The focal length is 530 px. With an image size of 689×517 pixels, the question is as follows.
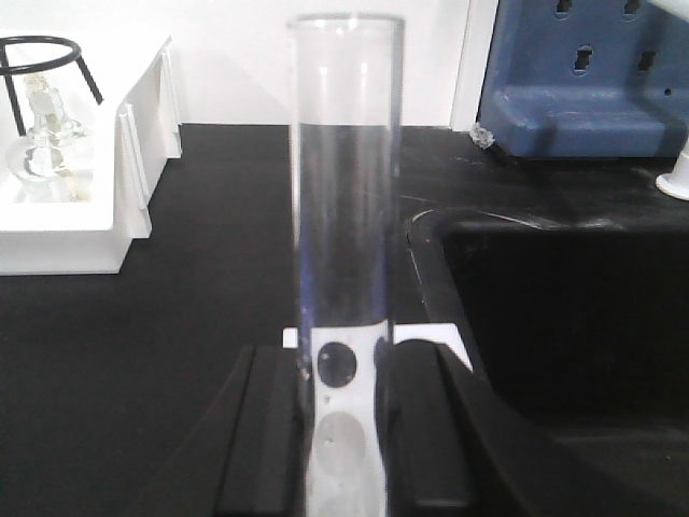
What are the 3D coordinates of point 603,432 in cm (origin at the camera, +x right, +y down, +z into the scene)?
(28.2, 20.5, 58.1)

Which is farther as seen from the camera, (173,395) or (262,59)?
(262,59)

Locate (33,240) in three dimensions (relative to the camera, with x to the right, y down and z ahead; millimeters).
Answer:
(-204, -2, 355)

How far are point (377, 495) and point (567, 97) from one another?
535 millimetres

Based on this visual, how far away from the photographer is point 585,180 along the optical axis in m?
0.508

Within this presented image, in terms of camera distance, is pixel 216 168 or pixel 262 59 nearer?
pixel 216 168

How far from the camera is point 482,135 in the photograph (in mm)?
561

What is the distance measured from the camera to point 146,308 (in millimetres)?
352

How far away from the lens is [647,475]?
56.0 centimetres

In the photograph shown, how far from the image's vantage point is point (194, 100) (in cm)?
58.6

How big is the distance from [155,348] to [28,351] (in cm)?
7.4

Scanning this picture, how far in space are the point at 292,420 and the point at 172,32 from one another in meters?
0.542

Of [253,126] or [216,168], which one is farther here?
[253,126]

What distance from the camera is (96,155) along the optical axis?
0.336 m

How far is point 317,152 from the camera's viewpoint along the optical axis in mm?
90

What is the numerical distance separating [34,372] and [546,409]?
0.484 m

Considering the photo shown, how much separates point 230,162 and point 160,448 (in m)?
0.315

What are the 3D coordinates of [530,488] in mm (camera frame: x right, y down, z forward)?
(23, 30, 66)

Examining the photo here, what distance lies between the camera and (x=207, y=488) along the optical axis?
0.072m

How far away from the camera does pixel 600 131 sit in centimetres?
50.2

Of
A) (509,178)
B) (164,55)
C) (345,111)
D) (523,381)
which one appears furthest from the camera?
(523,381)

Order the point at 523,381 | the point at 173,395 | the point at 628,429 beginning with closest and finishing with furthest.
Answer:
the point at 173,395
the point at 523,381
the point at 628,429

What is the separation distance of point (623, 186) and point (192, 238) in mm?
392
